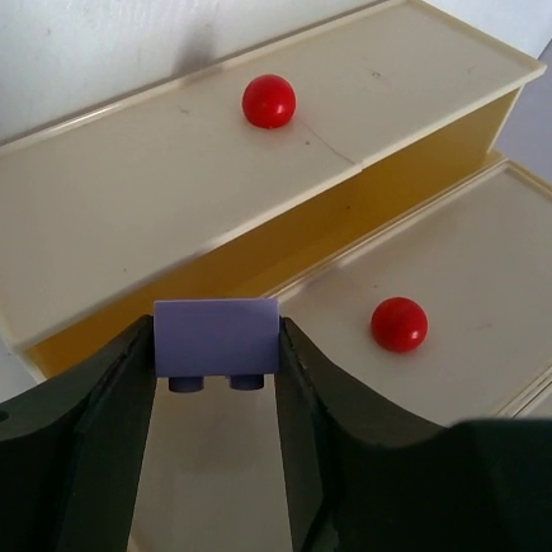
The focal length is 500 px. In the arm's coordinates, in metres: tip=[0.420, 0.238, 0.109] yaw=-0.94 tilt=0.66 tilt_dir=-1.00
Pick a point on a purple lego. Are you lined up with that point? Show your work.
Purple lego: pixel (204, 336)
Where the gripper would land if it went straight down: (78, 155)
Error right in the picture ≈ -0.011 m (measured in the arm's xy plane; from this camera angle, the point appears right of the landing spot)
Error up in the picture ≈ 0.018 m (measured in the arm's xy plane; from this camera angle, the point appears below the landing spot)
Picture right, in the arm's axes = (cos(yaw), sin(yaw)) = (cos(-0.94), sin(-0.94)) = (0.590, -0.808)
Picture up, in the arm's axes = (-sin(yaw), cos(yaw)) = (0.808, 0.590)
Move = error right × picture right + error up × picture up = -0.011 × (0.590, -0.808) + 0.018 × (0.808, 0.590) = (0.008, 0.020) m
Target = tip + move = (0.420, 0.238) + (0.008, 0.020) = (0.428, 0.258) m
Length of the move = √(0.008² + 0.020²) = 0.022 m
Lined up (within 0.02 m)? 0.022 ≥ 0.02, so no
